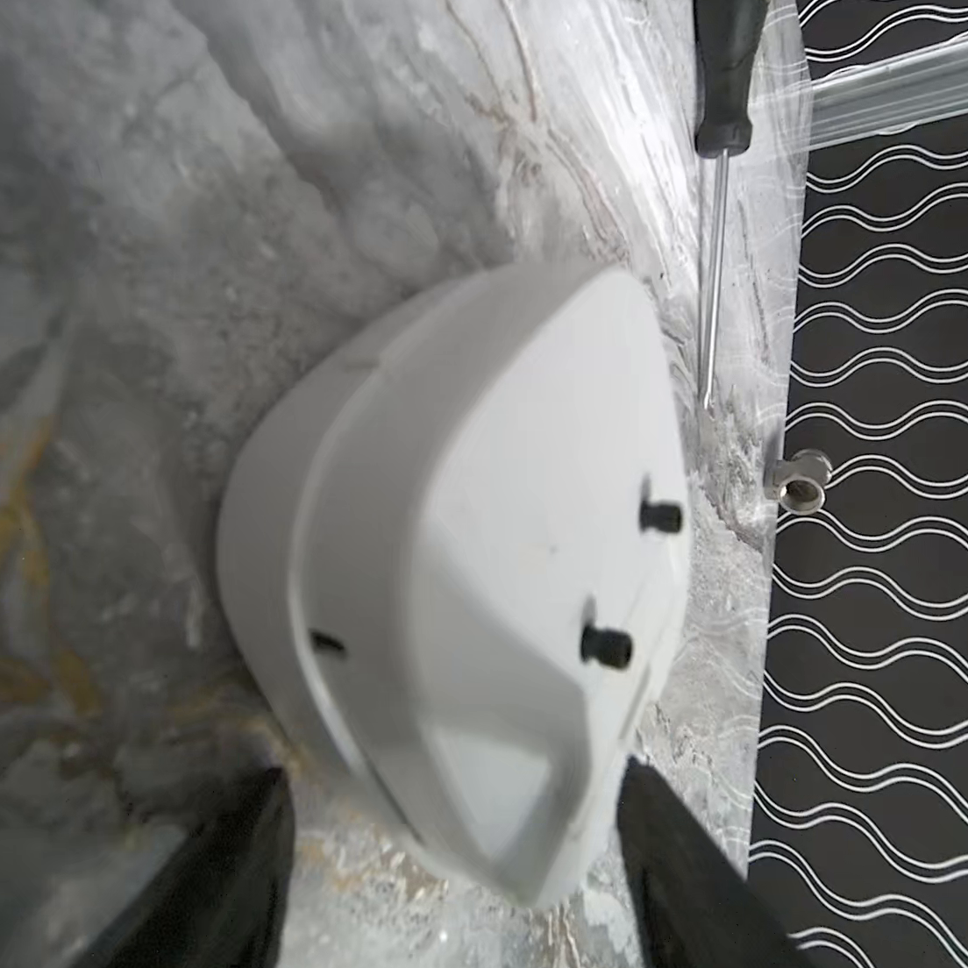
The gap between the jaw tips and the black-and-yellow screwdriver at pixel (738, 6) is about 0.28 meters.
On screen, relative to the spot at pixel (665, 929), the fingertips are higher.
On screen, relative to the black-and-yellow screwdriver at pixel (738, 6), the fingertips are lower.
